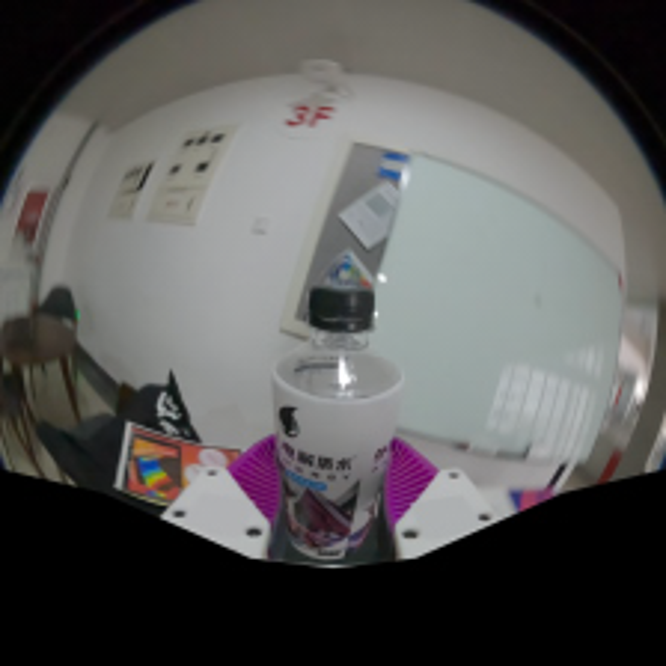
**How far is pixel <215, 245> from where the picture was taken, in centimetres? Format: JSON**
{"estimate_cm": 122.9}

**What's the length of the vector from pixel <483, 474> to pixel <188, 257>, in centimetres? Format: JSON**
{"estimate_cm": 190.5}

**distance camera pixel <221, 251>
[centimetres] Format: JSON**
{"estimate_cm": 122.7}

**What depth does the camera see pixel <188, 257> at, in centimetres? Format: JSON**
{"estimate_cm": 126.1}

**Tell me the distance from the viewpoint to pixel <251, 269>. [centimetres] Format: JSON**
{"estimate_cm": 120.9}

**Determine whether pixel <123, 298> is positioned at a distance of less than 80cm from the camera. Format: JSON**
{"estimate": false}

